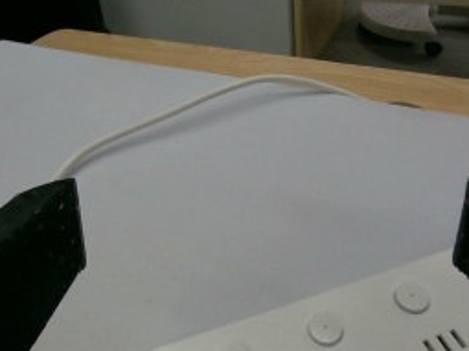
the round switch button at pixel column 326, row 328 width (real) (inches): 0.6
the white power strip at pixel column 405, row 328 z distance from camera (inches): 6.7
the round switch button at pixel column 326, row 328 distance to camera (inches): 6.8
direct distance the white power strip at pixel column 405, row 328–the round switch button at pixel column 326, row 328 (inches): 1.3
